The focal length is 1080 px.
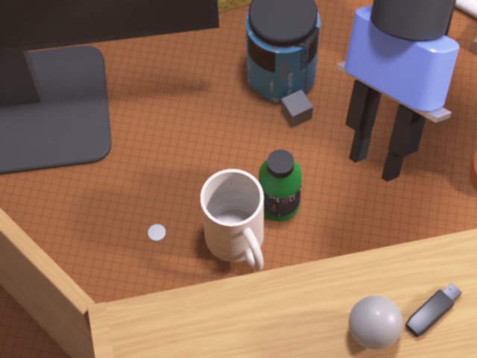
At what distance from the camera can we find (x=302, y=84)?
4.330ft

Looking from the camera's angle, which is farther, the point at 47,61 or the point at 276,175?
the point at 47,61

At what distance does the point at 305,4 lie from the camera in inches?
49.24

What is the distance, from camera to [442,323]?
875mm

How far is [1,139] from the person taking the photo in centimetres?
132.3

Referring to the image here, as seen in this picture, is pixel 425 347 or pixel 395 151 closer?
pixel 425 347

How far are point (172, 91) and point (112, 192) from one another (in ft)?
0.514

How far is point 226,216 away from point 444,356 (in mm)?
461

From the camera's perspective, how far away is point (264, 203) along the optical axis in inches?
49.25

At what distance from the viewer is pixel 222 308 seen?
885mm

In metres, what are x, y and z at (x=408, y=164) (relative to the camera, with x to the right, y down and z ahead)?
(0.207, -0.018, 1.308)

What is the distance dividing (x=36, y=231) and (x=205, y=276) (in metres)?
0.210

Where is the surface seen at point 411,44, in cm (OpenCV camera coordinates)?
(14.9, -11.6, 92.8)

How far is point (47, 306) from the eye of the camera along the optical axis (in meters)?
1.038

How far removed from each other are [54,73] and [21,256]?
0.486 metres

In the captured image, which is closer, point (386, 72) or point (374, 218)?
point (386, 72)

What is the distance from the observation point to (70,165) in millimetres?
1312
